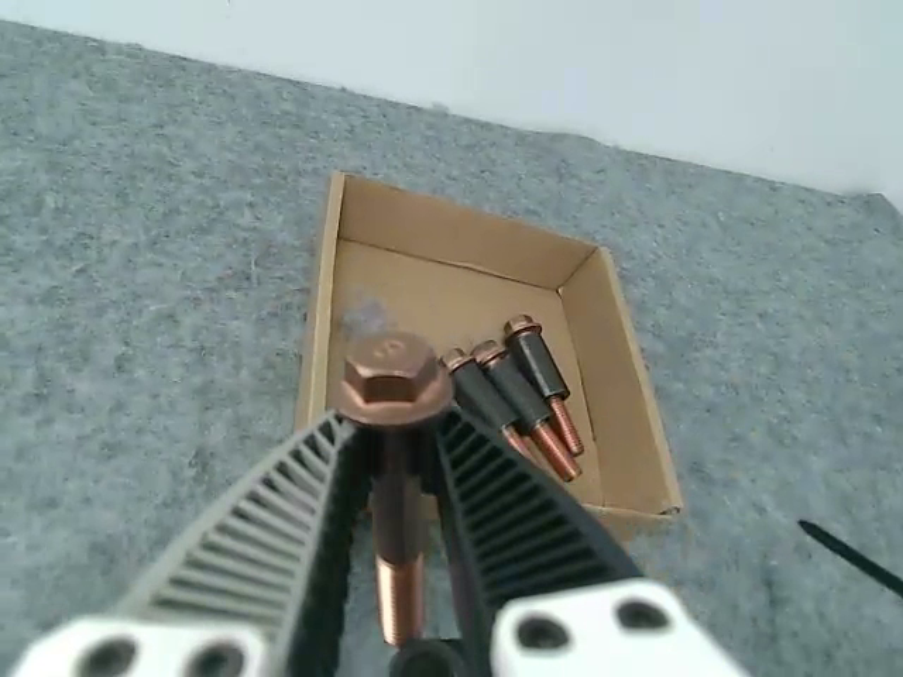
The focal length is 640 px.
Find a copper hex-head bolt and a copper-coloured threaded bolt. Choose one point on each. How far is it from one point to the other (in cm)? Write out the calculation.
Copper hex-head bolt: pixel (525, 342), depth ≈ 34.3 cm
Copper-coloured threaded bolt: pixel (543, 436), depth ≈ 31.4 cm
Gap across the image ≈ 4.7 cm
Depth gap = 34.3 - 31.4 = 2.9 cm
Distance = √(gap across the image² + depth gap²) = √(4.7² + 2.9²) = 5.5 cm
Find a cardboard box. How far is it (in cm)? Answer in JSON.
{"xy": [446, 268], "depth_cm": 39.0}
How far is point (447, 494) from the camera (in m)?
0.103
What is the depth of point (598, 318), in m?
0.372
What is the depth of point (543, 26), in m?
0.482
